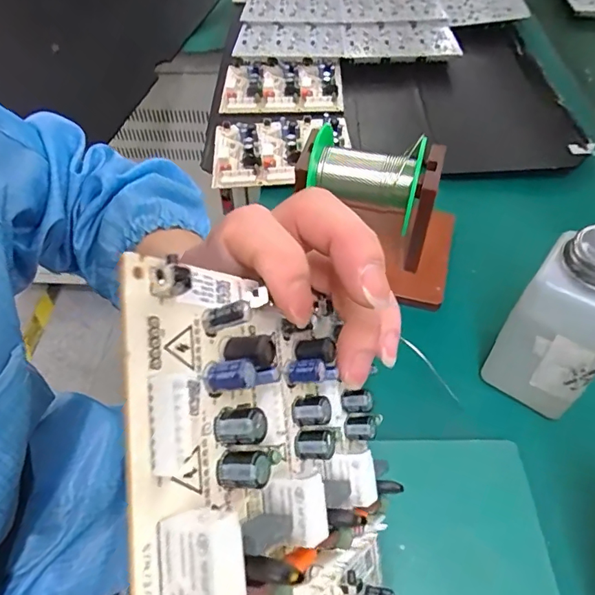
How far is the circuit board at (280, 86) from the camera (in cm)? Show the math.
Edge pixels: (222, 88), (341, 86)
True size: about 13.7 cm
Size in pixels = sqrt((341 - 222)^2 + (88 - 86)^2) = 119 px
Focal length: about 480 px
Depth = focal length * true size / size in pixels = 480 * 13.7 / 119 = 55.3 cm
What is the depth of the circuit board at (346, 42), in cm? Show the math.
Edge pixels: (235, 42), (458, 42)
True size: about 28.0 cm
Size in pixels = 458 - 235 = 223 px
Depth = focal length * true size / size in pixels = 480 * 28.0 / 223 = 60.3 cm
